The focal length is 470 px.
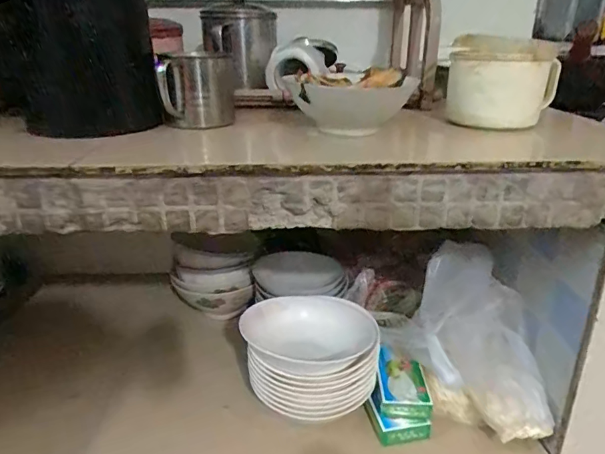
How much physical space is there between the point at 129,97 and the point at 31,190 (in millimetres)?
137

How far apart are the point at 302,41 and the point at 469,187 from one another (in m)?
0.49

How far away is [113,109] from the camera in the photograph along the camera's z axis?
0.51m

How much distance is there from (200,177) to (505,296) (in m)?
0.47

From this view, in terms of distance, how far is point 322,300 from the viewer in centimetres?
68.9

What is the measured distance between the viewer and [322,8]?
878mm

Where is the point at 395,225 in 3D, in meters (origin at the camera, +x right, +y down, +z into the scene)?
(0.093, -0.002, 0.463)

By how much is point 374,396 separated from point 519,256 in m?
0.30

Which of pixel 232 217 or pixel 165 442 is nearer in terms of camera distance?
pixel 232 217

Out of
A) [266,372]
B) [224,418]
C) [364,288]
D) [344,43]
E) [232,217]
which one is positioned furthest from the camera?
[344,43]

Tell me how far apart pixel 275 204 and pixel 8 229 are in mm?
253

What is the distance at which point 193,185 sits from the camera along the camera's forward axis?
1.399ft

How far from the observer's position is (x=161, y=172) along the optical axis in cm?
41.9

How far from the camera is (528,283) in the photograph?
66.7 cm

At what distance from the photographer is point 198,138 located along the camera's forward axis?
1.877 feet

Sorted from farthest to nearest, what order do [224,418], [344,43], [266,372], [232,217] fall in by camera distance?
[344,43] → [224,418] → [266,372] → [232,217]

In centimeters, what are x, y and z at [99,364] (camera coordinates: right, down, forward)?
(-32.3, 22.0, 74.1)

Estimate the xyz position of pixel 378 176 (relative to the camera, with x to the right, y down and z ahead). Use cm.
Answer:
(7.1, -4.7, 43.9)

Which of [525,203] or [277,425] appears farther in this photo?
[277,425]

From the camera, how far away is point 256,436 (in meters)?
0.61

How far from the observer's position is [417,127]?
76.0cm

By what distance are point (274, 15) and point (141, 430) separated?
655 millimetres

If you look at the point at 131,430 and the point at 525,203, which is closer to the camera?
the point at 525,203
